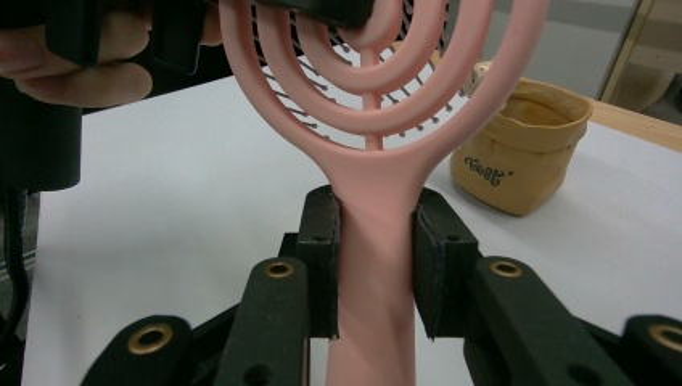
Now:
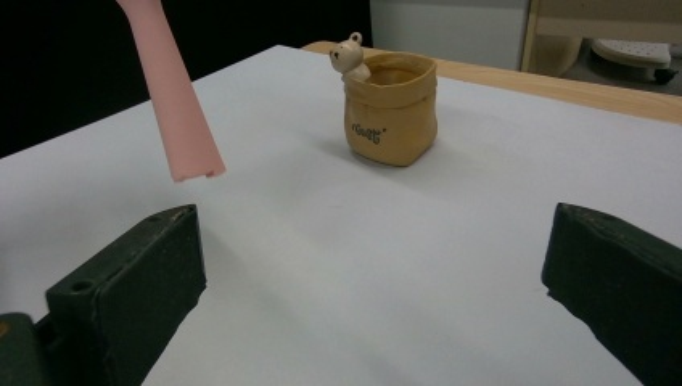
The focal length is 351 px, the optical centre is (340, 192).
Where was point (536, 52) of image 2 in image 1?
[622, 82]
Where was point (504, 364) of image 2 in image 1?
out of view
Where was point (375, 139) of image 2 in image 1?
[494, 180]
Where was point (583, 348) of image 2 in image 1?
out of view
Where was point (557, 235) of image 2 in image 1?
on the gripper
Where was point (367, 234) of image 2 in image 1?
hidden
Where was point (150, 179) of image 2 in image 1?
[223, 171]
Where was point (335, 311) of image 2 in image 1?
out of view
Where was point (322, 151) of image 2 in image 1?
hidden
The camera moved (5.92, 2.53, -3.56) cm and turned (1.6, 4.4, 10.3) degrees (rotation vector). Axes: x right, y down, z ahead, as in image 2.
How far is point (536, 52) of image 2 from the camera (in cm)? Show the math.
Match in image 1: (622, 82)
Lens distortion: small
Corrected for the turn = (622, 82) rotated by (-1.6, -4.4, -10.3) degrees = (557, 55)
Parallax in x = 557 - 536 = 21 px
Pixels from centre = 557 - 340 = 217 px
Depth = (focal length × move right - pixels from centre × move ahead) / parallax = (351 × 5.92 - 217 × (-3.56)) / 21 = (2077.92 - (-772.52)) / 21 = 2850.44 / 21 = 135.7 cm
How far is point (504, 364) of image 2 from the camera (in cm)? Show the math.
Match in image 1: out of view, so can't triangulate
Depth by eye ≈ 17.0 cm
